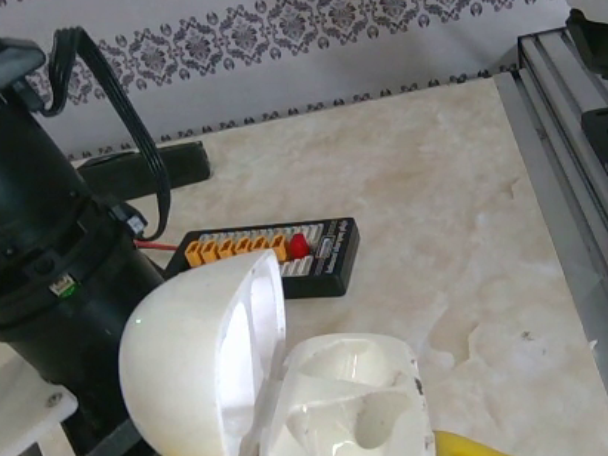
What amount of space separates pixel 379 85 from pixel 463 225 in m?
0.343

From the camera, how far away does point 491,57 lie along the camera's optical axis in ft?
2.211

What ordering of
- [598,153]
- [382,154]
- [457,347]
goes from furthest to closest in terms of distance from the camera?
[382,154]
[598,153]
[457,347]

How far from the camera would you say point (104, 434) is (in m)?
0.199

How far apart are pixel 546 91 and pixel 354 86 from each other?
0.245 m

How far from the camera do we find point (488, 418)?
28.7 cm

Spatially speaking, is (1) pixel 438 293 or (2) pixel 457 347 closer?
(2) pixel 457 347

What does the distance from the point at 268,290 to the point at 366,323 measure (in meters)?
0.286

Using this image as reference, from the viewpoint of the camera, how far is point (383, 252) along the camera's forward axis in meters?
0.419

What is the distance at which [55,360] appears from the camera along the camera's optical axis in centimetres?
20.7

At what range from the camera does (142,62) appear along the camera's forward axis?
0.740 metres

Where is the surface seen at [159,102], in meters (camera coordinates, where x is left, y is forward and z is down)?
(0.184, 0.769, -0.160)

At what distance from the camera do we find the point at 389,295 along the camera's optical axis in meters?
0.382

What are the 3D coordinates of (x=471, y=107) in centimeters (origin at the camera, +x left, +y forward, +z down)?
(-16.3, 56.0, -11.7)

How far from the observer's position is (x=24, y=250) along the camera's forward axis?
189 millimetres

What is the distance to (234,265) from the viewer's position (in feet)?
0.284

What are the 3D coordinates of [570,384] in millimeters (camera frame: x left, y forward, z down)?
(-138, 289, 81)

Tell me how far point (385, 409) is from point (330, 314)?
0.311 metres

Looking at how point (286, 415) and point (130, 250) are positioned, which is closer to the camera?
point (286, 415)

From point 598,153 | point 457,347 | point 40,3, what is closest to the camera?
point 457,347

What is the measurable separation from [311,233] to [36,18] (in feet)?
1.644

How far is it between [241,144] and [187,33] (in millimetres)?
176

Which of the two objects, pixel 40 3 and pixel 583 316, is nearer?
pixel 583 316
